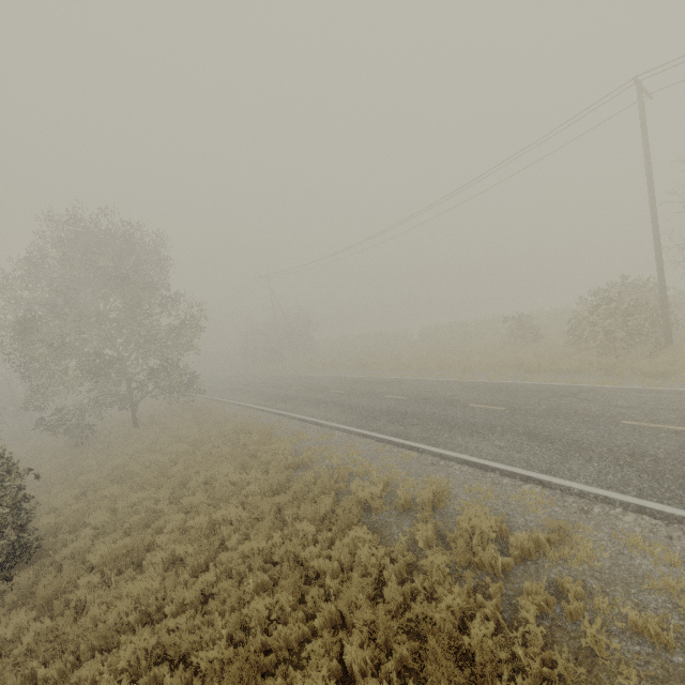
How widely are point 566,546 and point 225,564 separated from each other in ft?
23.1

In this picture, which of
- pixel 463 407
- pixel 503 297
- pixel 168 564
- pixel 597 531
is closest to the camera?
pixel 597 531

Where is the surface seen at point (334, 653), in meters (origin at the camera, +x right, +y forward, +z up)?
(-0.12, 5.25, -4.76)

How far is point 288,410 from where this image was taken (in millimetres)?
19766

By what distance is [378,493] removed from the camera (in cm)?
851

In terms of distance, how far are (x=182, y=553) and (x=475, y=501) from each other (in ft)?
23.3

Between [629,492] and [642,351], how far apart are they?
12867mm

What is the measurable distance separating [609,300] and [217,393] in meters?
29.1

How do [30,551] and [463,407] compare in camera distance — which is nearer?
[30,551]

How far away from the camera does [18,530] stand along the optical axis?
9.05 m

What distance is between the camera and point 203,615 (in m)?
6.82

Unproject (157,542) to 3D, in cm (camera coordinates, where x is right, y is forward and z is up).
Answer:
(-478, 887, -517)

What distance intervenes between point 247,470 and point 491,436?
871 cm

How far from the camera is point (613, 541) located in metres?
6.24

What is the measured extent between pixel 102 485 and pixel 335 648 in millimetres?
12989

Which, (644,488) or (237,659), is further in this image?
(644,488)

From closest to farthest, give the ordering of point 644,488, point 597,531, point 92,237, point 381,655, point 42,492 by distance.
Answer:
point 381,655
point 597,531
point 644,488
point 42,492
point 92,237

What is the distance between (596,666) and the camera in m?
4.46

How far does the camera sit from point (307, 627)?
5.95 metres

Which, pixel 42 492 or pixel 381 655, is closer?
pixel 381 655

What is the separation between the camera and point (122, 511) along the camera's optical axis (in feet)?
37.2

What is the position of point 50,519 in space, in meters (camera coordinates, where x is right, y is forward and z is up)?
(-9.65, 11.33, -5.86)
